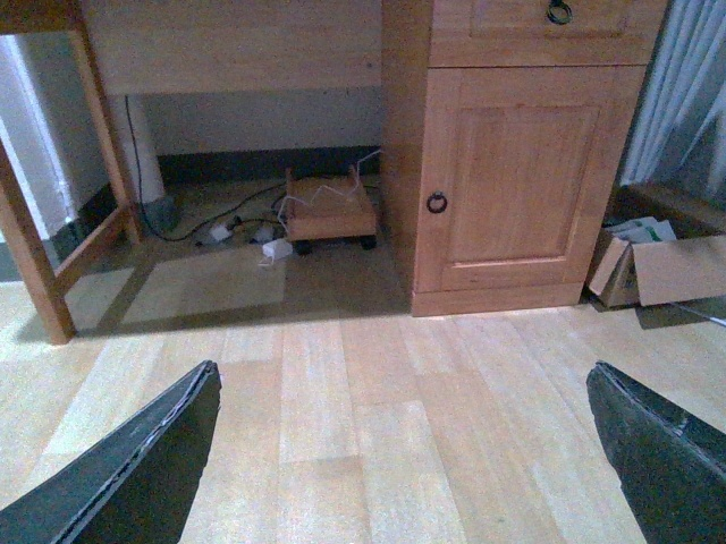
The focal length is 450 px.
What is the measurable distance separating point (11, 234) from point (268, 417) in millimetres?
598

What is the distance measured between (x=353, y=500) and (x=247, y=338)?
447 millimetres

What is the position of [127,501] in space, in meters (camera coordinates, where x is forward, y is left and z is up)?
(0.068, 0.036, -0.034)

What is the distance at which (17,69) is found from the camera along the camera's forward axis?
0.983 m

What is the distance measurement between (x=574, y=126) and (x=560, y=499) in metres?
0.664

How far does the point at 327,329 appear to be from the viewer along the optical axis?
100.6cm

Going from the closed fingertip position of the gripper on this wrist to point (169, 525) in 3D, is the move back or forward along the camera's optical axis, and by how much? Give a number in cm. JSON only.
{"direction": "back", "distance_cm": 2.1}

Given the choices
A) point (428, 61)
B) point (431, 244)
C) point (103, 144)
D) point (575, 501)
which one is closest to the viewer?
point (575, 501)

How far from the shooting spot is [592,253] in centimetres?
100.9

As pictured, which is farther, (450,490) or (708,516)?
(450,490)

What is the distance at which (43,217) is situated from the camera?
1092 millimetres

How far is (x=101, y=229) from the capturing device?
1196 mm

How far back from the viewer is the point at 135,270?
1.246m

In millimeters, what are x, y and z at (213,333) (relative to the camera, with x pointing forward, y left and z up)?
(996, 330, -125)

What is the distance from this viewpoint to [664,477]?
3.08 inches

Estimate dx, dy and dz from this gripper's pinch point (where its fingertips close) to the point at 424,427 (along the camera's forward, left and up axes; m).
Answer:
(0.669, -0.097, -0.234)

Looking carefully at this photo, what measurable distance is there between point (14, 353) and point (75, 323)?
12.7cm

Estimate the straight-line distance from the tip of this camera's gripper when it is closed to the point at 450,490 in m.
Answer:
0.652

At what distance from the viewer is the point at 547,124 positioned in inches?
33.84

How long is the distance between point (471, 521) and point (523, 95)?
0.721 meters

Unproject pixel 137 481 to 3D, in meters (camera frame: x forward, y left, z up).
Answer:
(0.070, 0.035, -0.032)

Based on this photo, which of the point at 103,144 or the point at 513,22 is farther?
the point at 103,144

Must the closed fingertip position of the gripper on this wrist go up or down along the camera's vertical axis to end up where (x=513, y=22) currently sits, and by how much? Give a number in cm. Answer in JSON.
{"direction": "up", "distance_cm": 45.8}

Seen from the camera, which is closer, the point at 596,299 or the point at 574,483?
the point at 574,483

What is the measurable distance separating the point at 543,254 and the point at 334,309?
49.3 cm

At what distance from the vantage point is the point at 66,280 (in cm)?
102.3

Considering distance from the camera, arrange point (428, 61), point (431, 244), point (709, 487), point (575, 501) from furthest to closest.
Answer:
point (431, 244) > point (428, 61) > point (575, 501) > point (709, 487)
